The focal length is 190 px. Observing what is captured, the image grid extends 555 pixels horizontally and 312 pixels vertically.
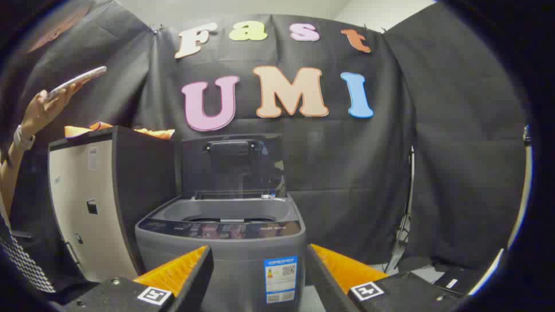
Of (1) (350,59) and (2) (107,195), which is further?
(1) (350,59)

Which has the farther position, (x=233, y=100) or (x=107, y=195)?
(x=233, y=100)

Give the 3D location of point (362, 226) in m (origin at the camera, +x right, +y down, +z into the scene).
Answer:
(0.406, 0.364, 0.757)

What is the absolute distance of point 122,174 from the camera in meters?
0.31

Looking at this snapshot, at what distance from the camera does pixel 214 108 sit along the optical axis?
76.4cm

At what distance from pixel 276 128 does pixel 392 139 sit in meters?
0.56

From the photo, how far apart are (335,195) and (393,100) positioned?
63.0 centimetres

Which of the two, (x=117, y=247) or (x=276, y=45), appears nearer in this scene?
(x=117, y=247)

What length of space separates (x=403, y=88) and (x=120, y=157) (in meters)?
1.27

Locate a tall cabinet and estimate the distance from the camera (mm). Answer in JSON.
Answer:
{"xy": [101, 204], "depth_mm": 274}

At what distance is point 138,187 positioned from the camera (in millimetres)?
366

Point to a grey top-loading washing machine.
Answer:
(227,268)

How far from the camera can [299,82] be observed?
77.6cm

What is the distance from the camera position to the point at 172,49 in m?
0.79

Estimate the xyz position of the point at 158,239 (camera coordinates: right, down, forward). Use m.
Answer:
(-0.223, 0.178, 0.271)

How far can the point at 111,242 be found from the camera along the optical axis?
10.55 inches

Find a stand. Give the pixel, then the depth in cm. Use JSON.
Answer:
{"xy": [406, 216], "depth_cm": 84.0}

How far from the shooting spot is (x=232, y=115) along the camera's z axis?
76.0cm

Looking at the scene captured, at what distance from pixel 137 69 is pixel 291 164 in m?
1.07

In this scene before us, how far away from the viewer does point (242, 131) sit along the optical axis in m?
0.76

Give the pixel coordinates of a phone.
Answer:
(77, 79)
